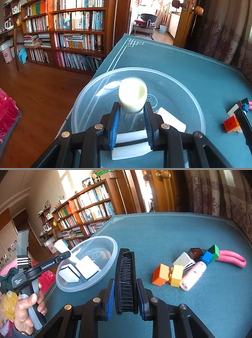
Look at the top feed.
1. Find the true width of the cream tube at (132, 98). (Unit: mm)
29 mm
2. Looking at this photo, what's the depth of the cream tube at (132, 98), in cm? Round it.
11 cm
